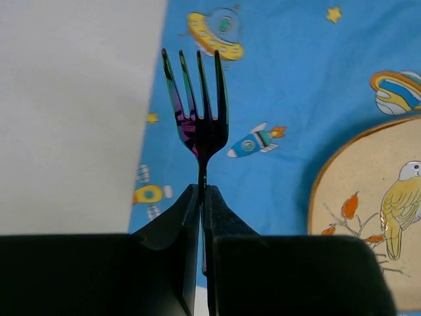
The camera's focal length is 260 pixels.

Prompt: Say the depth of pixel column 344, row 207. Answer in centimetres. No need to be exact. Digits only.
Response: 25

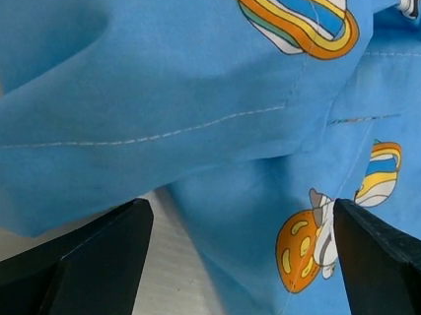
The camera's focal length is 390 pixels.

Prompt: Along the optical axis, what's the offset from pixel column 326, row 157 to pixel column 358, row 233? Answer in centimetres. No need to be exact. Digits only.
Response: -5

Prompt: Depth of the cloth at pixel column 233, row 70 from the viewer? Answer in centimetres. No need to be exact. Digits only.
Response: 11

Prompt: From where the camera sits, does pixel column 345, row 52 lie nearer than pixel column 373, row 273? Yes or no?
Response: no

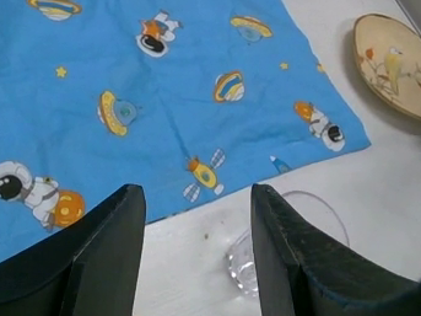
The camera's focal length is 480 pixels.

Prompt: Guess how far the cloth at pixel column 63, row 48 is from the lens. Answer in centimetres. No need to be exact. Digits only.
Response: 49

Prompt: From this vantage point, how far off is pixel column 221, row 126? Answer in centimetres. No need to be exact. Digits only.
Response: 53

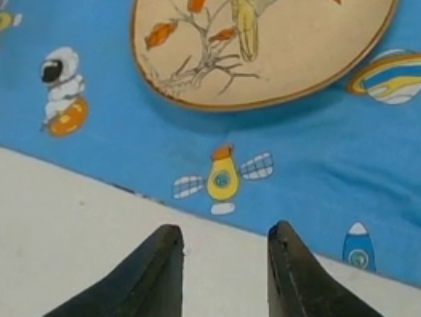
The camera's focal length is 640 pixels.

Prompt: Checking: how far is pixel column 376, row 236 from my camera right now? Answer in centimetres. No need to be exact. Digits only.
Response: 34

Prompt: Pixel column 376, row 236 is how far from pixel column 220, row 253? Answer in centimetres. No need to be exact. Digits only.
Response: 9

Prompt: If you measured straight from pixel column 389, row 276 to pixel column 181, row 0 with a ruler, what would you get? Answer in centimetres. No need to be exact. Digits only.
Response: 25

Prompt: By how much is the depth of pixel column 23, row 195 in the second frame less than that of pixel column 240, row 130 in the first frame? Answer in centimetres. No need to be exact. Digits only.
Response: 14

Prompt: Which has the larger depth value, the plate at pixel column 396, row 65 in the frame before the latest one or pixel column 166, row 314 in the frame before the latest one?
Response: plate at pixel column 396, row 65 in the frame before the latest one

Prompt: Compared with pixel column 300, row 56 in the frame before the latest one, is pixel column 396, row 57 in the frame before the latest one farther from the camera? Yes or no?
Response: yes

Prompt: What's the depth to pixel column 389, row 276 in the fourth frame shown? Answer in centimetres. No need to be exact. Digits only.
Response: 33

